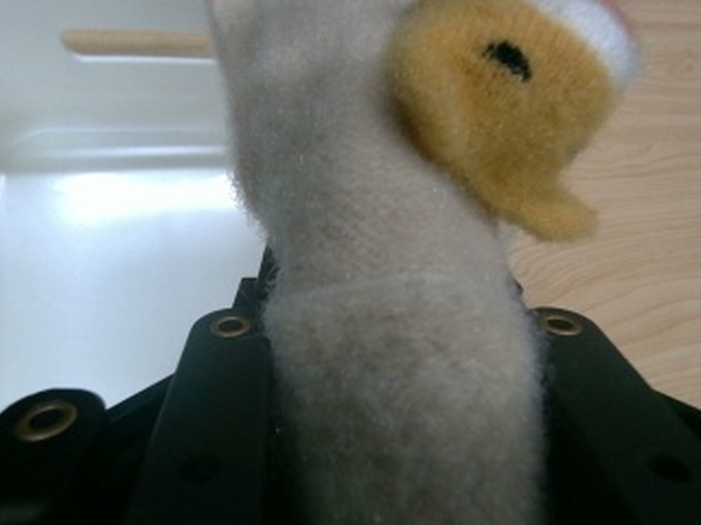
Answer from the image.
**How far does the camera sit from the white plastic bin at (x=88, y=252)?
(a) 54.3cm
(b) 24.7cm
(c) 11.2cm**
b

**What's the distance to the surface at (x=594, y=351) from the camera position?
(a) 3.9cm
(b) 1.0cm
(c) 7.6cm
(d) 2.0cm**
c

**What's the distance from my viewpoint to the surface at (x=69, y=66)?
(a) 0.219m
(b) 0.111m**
a

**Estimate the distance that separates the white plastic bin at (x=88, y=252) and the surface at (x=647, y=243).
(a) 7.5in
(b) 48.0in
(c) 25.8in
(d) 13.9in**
d

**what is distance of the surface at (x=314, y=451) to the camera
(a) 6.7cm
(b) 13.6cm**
a

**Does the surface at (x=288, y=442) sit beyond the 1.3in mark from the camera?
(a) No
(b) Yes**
b

